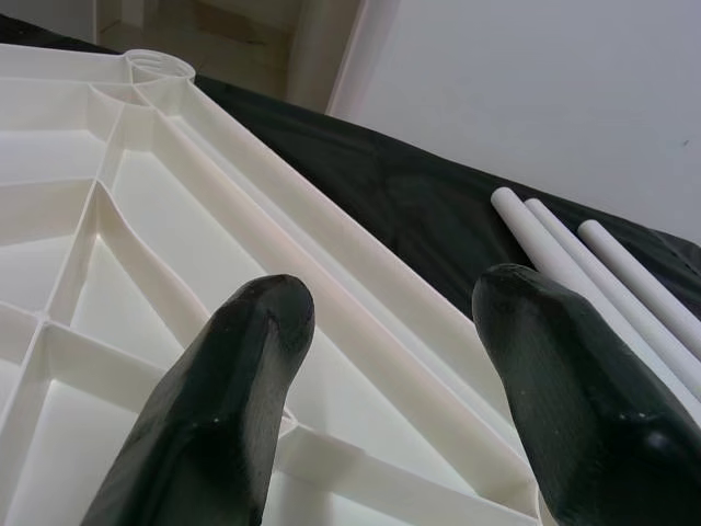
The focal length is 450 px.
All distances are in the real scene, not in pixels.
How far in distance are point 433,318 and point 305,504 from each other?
0.108m

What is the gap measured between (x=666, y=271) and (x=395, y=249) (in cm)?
40.1

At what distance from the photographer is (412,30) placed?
0.521 m

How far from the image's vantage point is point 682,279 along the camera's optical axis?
0.509 meters

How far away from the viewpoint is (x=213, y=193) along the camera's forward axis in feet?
0.799

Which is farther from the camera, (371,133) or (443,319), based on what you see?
(371,133)

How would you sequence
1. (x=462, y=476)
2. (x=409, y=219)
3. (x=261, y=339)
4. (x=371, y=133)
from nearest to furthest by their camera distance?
(x=261, y=339) → (x=462, y=476) → (x=409, y=219) → (x=371, y=133)

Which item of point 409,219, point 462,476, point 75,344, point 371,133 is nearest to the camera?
point 75,344

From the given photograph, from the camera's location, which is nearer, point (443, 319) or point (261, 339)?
point (261, 339)

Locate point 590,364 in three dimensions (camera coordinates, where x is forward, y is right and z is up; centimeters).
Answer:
(6.2, 3.3, -1.4)

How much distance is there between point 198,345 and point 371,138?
0.396 meters

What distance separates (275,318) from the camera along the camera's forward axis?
78 mm

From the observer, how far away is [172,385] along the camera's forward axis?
64 millimetres

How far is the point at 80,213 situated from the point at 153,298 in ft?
0.172

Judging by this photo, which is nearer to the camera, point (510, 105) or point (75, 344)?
point (75, 344)

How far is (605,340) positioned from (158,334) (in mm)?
153

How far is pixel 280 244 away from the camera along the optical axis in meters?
0.223

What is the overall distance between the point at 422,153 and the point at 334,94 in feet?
0.551

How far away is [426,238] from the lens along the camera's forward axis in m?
0.327

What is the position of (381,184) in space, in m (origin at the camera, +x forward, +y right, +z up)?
(0.370, 0.021, 0.065)

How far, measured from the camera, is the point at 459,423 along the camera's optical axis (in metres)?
0.179

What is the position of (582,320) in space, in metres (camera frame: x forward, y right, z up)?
(0.069, 0.035, -0.009)

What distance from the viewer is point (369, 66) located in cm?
54.0
